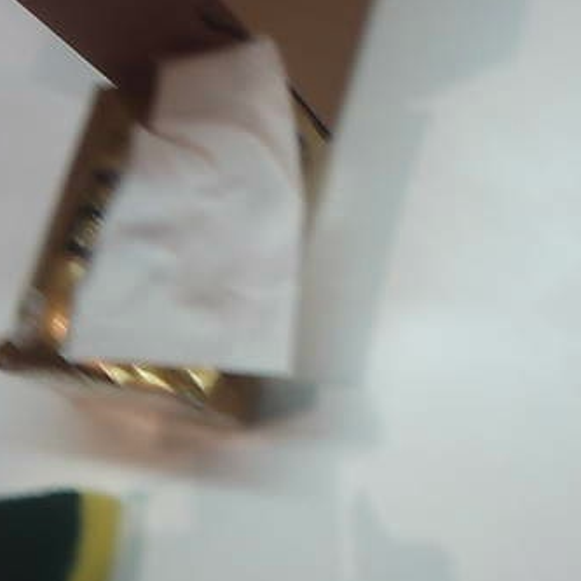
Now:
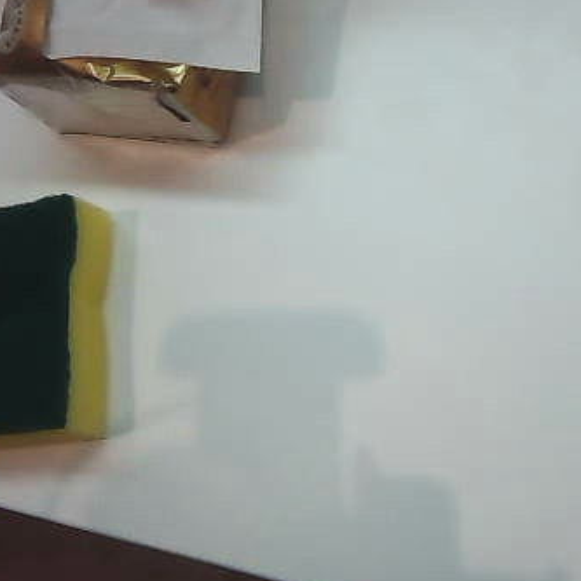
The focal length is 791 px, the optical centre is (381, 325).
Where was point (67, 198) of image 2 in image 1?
[71, 495]
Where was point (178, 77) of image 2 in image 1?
[203, 384]
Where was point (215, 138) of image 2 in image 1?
[239, 424]
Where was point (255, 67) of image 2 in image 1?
[286, 371]
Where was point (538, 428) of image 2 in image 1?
out of view
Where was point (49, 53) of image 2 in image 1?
[66, 353]
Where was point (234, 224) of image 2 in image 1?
[254, 522]
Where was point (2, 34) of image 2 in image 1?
[18, 326]
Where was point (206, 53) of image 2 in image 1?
[234, 355]
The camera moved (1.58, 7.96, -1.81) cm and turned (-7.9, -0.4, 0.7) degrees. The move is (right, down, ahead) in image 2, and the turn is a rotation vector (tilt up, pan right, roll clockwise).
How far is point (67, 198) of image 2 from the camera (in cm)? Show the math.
Match in image 1: (71, 495)
Lens distortion: small
Without the rotation = (71, 495) rotated by (7.9, 0.4, -0.7) degrees = (85, 387)
Parallax in y = 387 − 198 = 189 px
Pixels from centre = 387 − 325 = 62 px
Depth = (focal length × move down − pixels from centre × move ahead) ÷ parallax = (791 × 7.96 − 62 × (-1.81)) ÷ 189 = (6296.36 − (-112.22)) ÷ 189 = 6408.58 ÷ 189 = 33.9 cm
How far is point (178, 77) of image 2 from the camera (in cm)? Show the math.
Match in image 1: (203, 384)
Lens distortion: small
Without the rotation = (203, 384) rotated by (7.9, 0.4, -0.7) degrees = (209, 277)
Parallax in y = 277 − 77 = 200 px
Pixels from centre = 277 − 325 = -48 px
Depth = (focal length × move down − pixels from centre × move ahead) ÷ parallax = (791 × 7.96 − (-48) × (-1.81)) ÷ 200 = (6296.36 − 86.88) ÷ 200 = 6209.48 ÷ 200 = 31.0 cm
